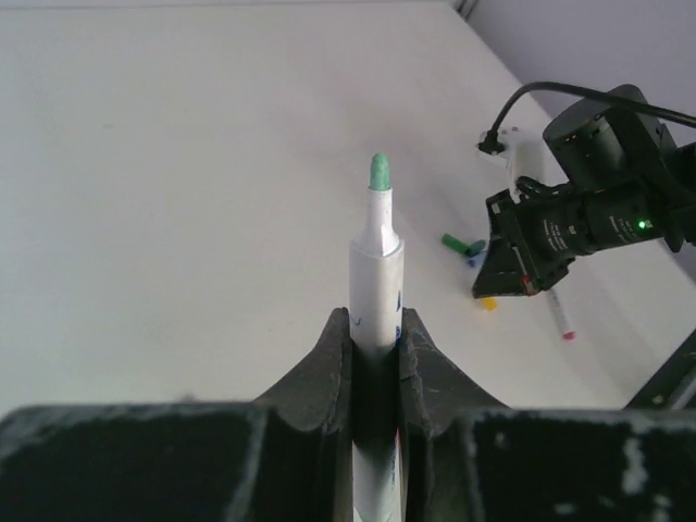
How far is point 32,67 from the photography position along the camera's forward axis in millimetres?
483

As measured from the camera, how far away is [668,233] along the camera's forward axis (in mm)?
328

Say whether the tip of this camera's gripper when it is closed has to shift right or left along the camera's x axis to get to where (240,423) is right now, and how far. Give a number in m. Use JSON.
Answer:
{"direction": "left", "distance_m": 0.019}

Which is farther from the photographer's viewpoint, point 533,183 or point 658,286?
point 658,286

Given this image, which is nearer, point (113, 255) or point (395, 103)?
point (113, 255)

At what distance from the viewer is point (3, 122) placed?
1.449ft

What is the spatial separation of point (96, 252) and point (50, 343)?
0.082 meters

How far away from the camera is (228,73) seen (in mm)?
571

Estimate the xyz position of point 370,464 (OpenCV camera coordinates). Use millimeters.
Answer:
(6, 52, 119)

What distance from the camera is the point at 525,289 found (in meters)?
0.424

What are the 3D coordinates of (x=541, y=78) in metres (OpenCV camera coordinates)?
(0.345, -0.325, 0.805)

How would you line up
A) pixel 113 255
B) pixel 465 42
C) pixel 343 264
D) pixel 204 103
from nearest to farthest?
1. pixel 113 255
2. pixel 343 264
3. pixel 204 103
4. pixel 465 42

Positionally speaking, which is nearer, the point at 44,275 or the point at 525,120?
the point at 44,275

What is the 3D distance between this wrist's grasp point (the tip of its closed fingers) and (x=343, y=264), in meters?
0.333

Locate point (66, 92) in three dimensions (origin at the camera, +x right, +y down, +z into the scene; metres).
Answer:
(-0.276, -0.166, 0.481)

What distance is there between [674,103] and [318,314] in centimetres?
63.0

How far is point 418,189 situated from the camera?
0.574 meters

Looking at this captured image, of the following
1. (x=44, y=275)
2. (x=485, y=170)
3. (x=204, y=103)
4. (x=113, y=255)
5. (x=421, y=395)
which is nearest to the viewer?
(x=421, y=395)

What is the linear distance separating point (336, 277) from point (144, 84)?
11.70 inches

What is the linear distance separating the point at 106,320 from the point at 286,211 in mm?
195

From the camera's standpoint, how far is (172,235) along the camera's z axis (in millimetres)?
438

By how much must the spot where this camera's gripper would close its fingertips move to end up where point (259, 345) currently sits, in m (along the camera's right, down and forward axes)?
(-0.086, 0.055, 0.262)

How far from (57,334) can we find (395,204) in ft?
1.151

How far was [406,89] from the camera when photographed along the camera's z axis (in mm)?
675

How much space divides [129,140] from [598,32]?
706 mm

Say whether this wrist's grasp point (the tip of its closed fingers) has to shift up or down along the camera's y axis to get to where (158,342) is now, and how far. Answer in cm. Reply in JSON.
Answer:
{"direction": "down", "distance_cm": 4.7}

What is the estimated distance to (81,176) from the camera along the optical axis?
0.439 meters
